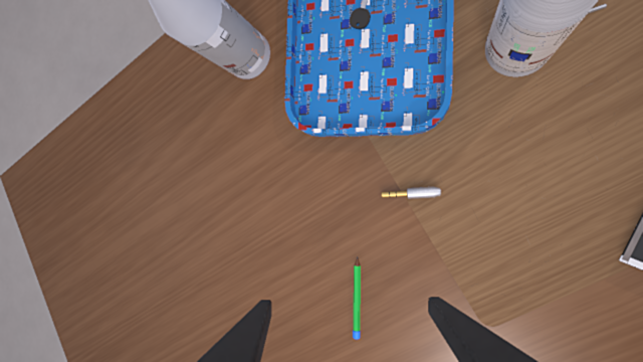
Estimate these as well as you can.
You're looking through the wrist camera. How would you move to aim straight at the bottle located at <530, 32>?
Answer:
Right 15.7 cm; up 15.1 cm.
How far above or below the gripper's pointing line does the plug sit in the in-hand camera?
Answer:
Up 0.5 cm.
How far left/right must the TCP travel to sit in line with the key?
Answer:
Right 4.0 cm.
